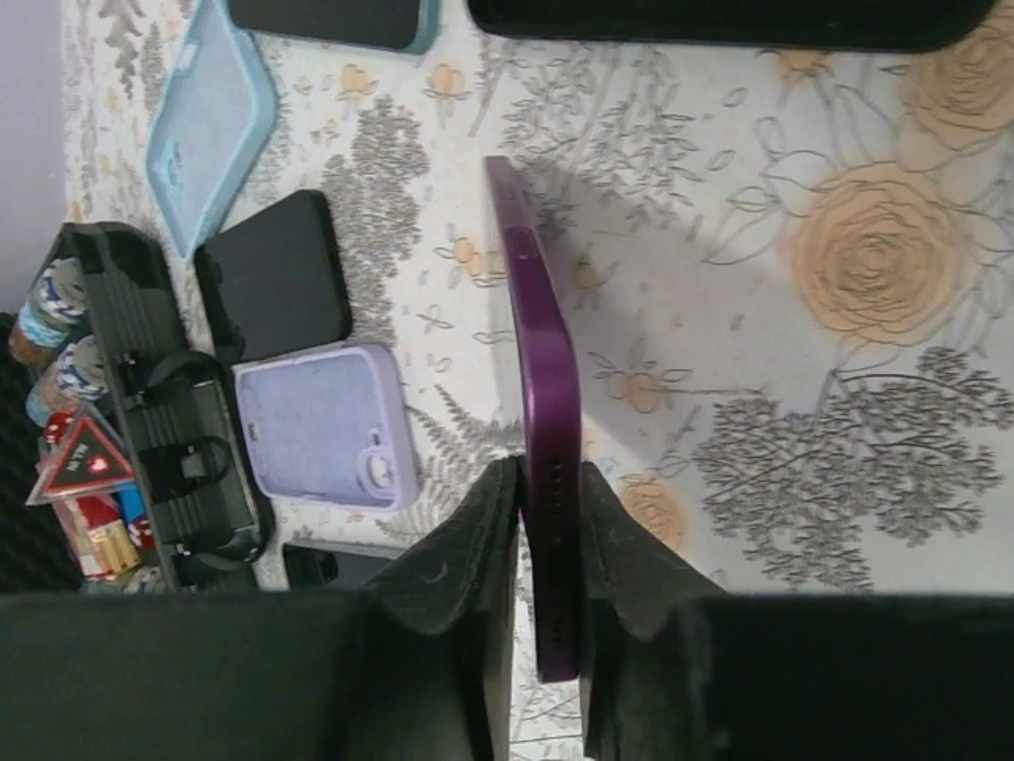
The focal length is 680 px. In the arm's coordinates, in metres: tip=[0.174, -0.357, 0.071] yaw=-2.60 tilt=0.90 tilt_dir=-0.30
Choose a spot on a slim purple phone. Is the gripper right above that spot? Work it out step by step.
Slim purple phone: pixel (550, 381)
Spot straight below the gripper: (700, 410)
Offset right in the picture ≈ 0.031 m (as if seen from straight overhead; perspective puts the point's pixel left of the landing spot)
Offset up in the picture ≈ 0.033 m
Picture right, in the arm's axes = (cos(yaw), sin(yaw)) = (cos(-2.60), sin(-2.60)) = (-0.857, -0.516)
Picture up, in the arm's axes = (-sin(yaw), cos(yaw)) = (0.516, -0.857)
Move = offset right × picture right + offset up × picture up = 0.031 × (-0.857, -0.516) + 0.033 × (0.516, -0.857) = (-0.010, -0.044) m
New position = tip + move = (0.174, -0.357) + (-0.010, -0.044) = (0.164, -0.401) m
Distance to move = √((-0.010)² + (-0.044)²) = 0.045 m
Lined up (within 0.02 m)? 0.045 ≥ 0.02, so no
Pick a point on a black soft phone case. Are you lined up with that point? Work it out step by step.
Black soft phone case: pixel (270, 270)
Spot straight below the gripper: (700, 410)
Offset right in the picture ≈ -0.243 m
Offset up in the picture ≈ 0.028 m
Picture right, in the arm's axes = (cos(yaw), sin(yaw)) = (cos(-2.60), sin(-2.60)) = (-0.857, -0.516)
Picture up, in the arm's axes = (-sin(yaw), cos(yaw)) = (0.516, -0.857)
Move = offset right × picture right + offset up × picture up = -0.243 × (-0.857, -0.516) + 0.028 × (0.516, -0.857) = (0.223, 0.101) m
New position = tip + move = (0.174, -0.357) + (0.223, 0.101) = (0.397, -0.256) m
Distance to move = √(0.223² + 0.101²) = 0.245 m
Lined up (within 0.02 m)? 0.245 ≥ 0.02, so no
